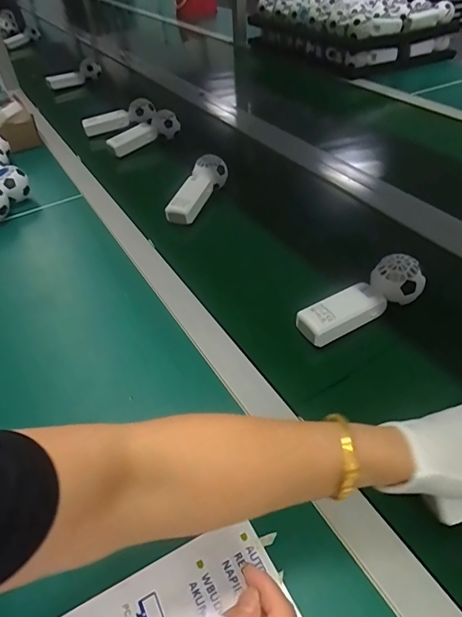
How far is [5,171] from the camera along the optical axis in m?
0.76

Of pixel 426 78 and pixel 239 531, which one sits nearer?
pixel 239 531

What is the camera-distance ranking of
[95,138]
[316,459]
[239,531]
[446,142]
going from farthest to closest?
[446,142], [95,138], [239,531], [316,459]

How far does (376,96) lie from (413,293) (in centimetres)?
107.5

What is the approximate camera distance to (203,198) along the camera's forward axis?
2.416 ft

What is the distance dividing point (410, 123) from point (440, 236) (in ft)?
1.93

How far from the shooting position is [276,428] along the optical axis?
11.57 inches

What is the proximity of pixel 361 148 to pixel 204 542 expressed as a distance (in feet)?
4.76

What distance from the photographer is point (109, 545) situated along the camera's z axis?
0.844 ft

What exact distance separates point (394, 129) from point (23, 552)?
1.54 metres

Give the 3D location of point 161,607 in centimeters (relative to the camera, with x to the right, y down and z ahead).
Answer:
(-5.2, 22.7, 32.3)

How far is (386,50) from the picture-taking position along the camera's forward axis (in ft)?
4.21

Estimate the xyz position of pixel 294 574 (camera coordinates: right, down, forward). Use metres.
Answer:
(0.051, 0.211, 0.339)

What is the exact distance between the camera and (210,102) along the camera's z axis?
1271mm

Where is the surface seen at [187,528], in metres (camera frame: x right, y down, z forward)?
(-0.028, 0.144, 0.280)

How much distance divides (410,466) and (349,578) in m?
0.12

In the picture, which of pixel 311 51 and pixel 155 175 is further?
pixel 311 51

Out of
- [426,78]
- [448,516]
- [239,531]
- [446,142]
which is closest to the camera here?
[448,516]

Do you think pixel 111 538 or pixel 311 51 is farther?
pixel 311 51

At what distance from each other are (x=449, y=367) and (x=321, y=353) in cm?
37.5

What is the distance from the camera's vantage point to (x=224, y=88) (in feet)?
5.40

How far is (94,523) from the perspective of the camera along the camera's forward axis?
244mm

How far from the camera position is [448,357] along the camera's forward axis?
0.77m
